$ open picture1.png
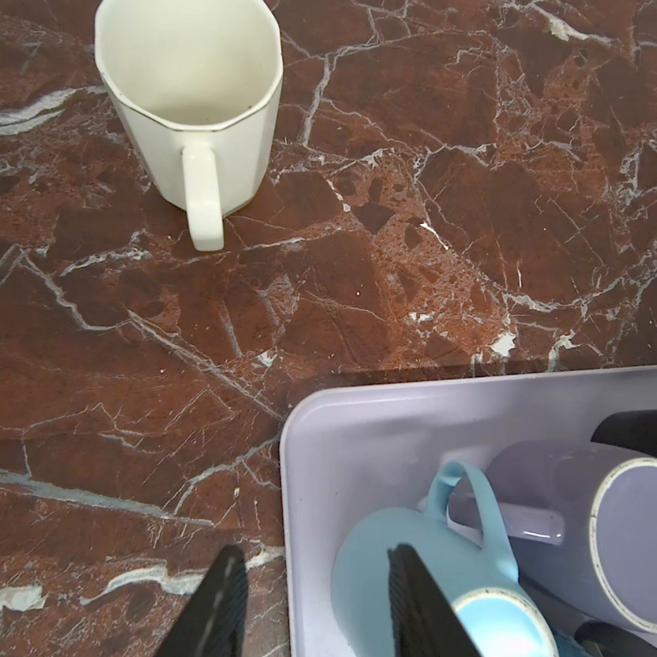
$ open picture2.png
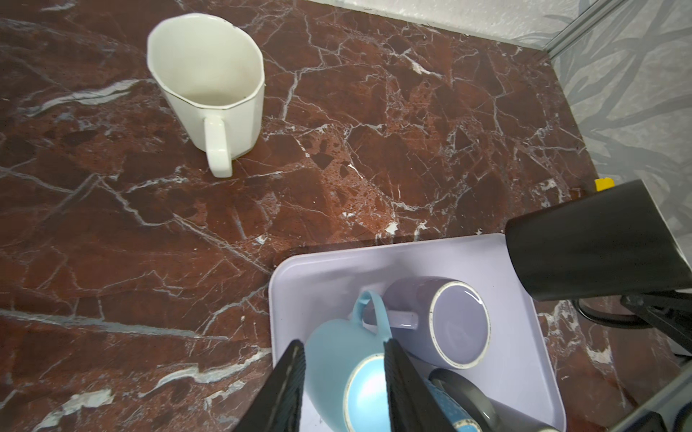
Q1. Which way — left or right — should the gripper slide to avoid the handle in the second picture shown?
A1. right

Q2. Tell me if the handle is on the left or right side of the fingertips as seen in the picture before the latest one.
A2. left

